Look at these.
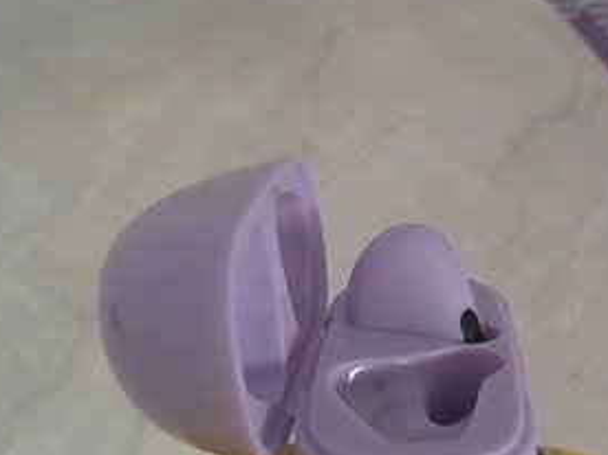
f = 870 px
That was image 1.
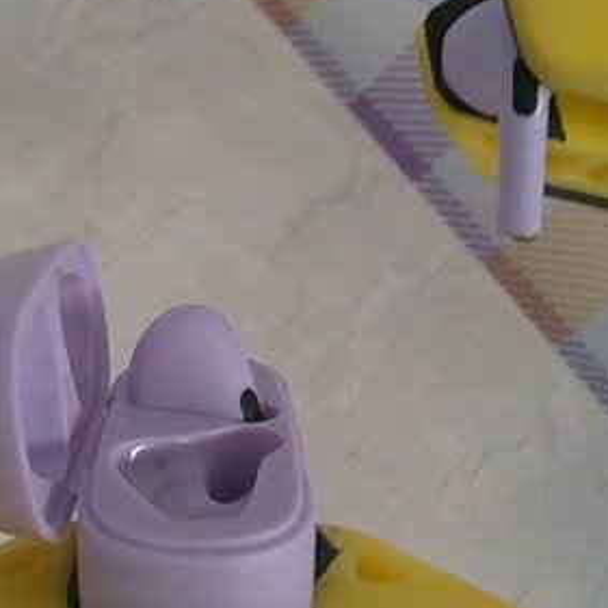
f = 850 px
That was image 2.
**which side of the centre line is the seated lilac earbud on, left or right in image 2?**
Left.

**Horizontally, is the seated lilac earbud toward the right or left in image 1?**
Right.

